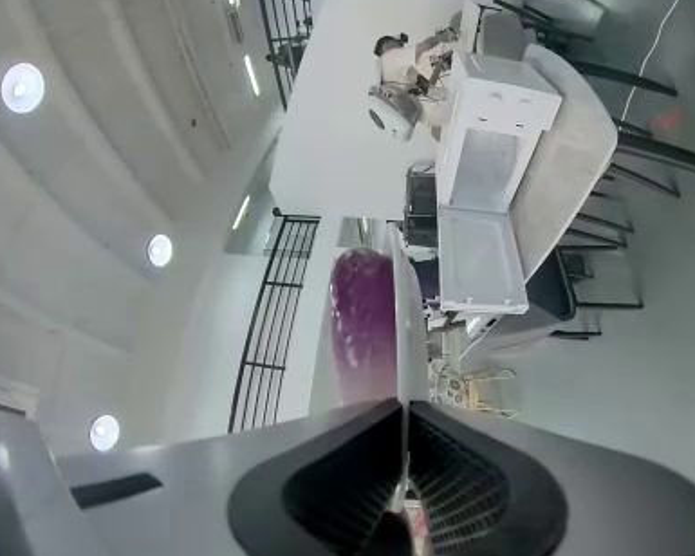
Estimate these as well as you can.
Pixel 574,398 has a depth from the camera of 47.9 inches.
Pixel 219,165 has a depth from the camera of 253.2 inches.
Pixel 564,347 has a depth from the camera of 54.7 inches.
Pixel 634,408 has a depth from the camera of 28.6 inches.
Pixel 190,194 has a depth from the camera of 228.9 inches.
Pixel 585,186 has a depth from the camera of 15.9 inches.
